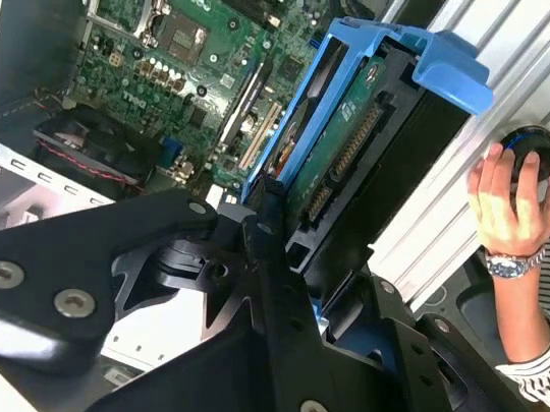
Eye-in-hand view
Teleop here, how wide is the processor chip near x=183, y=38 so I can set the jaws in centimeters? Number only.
4.2
